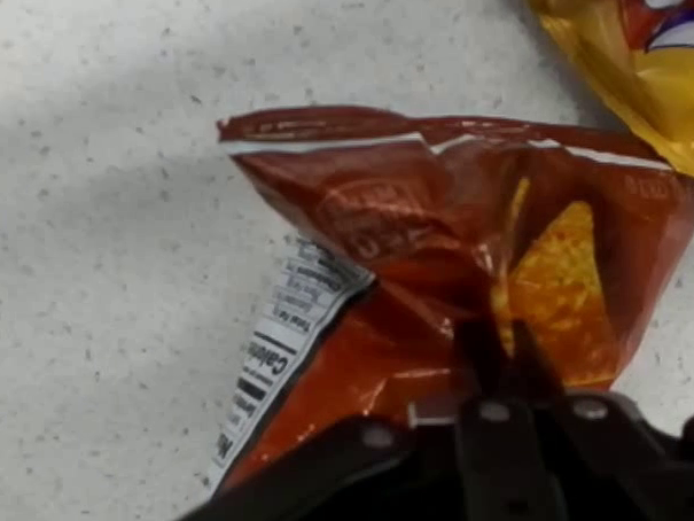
Pixel (182, 326) has a depth from the camera of 235 millimeters.
The red chip bag near (392, 216) has a depth from the camera of 153 millimeters.
Pixel (171, 319) has a depth from the camera of 234 millimeters.
Pixel (93, 82) has a depth from the camera of 208 millimeters.
Pixel (6, 341) has a depth from the camera of 235 millimeters.
